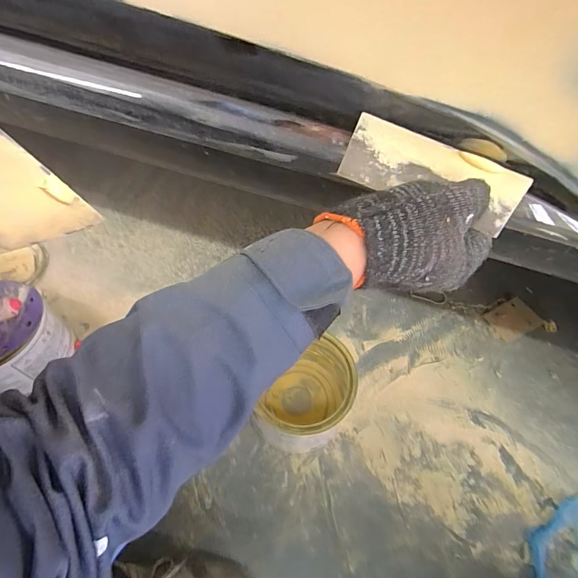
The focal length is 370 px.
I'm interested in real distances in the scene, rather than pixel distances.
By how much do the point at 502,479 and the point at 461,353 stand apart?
8.41 inches

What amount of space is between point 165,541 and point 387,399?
403 millimetres

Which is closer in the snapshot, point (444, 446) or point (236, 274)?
point (236, 274)

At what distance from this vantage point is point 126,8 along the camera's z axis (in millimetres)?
286

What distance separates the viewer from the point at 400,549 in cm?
52.7

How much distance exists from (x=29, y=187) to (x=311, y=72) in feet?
0.741

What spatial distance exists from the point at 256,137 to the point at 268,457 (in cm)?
47.5

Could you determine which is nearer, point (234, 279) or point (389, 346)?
point (234, 279)

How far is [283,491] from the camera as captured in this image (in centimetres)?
56.0

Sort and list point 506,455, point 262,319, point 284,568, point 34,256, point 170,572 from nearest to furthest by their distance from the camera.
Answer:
point 262,319 → point 170,572 → point 284,568 → point 506,455 → point 34,256

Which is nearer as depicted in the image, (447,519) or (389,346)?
(447,519)

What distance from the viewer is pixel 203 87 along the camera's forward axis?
0.359 meters

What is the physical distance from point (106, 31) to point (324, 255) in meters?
0.295

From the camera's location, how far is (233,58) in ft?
0.973

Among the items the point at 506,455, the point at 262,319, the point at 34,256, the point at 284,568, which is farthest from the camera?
the point at 34,256

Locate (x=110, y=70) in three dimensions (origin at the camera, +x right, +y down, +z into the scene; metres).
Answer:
(-0.181, -0.222, 0.374)

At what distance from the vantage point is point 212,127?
14.73 inches

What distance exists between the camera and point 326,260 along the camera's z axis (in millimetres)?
209

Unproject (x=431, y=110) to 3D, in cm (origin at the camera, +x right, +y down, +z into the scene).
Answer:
(10.6, -13.3, 27.5)

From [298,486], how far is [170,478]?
42.4 centimetres

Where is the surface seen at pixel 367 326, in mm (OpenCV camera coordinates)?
(153, 73, 716)

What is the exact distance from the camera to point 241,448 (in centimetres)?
59.4

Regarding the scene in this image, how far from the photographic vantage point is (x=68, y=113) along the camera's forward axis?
42.0 cm
